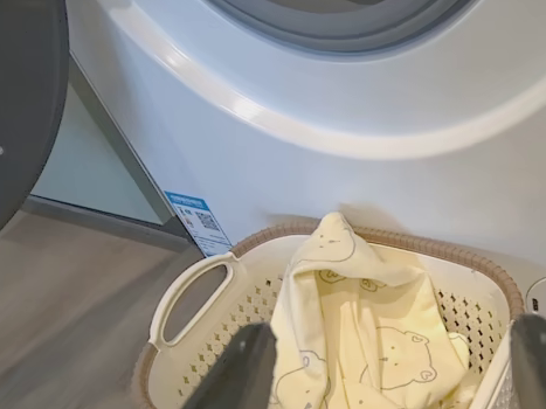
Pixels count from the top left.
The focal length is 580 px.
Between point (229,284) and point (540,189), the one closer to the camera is point (540,189).
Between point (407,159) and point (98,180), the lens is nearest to point (407,159).
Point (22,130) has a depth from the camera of 51.1 cm.
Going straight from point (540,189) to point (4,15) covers 40.7 cm.
